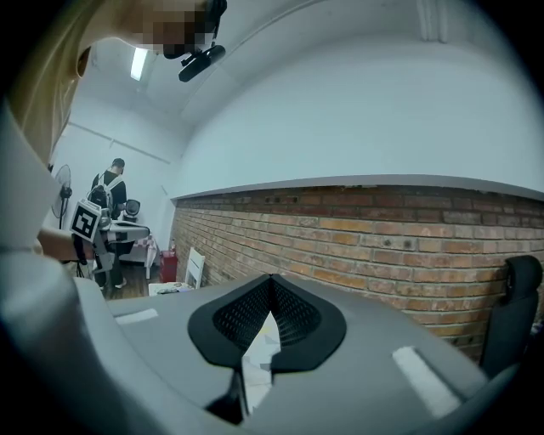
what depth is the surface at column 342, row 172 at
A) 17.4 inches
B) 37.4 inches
A
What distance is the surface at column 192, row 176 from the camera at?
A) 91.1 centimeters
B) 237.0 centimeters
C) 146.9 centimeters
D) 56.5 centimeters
C
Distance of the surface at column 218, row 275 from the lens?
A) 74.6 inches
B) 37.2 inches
B
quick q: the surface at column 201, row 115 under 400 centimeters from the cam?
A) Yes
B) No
A
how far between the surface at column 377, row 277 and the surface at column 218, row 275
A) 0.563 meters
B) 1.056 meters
B
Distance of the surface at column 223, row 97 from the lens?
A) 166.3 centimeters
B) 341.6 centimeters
A
